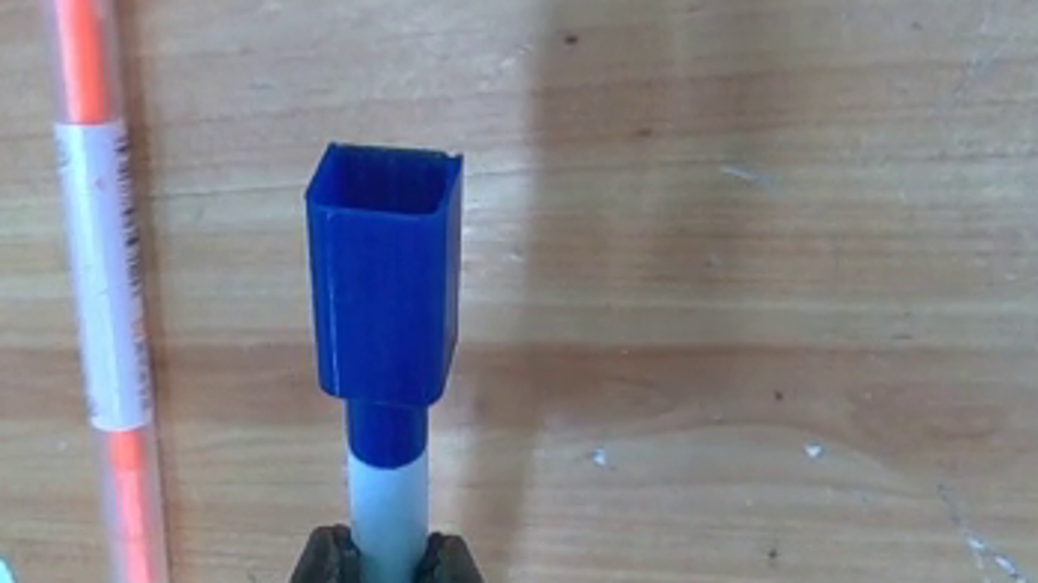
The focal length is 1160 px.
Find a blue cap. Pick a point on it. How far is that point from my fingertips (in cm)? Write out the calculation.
Where the fingertips would meet: at (355, 559), depth ≈ 14.9 cm
Blue cap: at (385, 206), depth ≈ 11.0 cm
Ahead = object depth - fingertip depth = 11.0 - 14.9 = -3.9 cm
Right of the fingertips ≈ 0.5 cm
Down from the fingertips ≈ -3.9 cm
Total distance = √(ahead² + right² + down²) = √((-3.9)² + 0.5² + (-3.9)²) = 5.5 cm
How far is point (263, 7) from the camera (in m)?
0.15
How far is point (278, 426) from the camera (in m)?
0.18
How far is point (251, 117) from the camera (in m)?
0.16
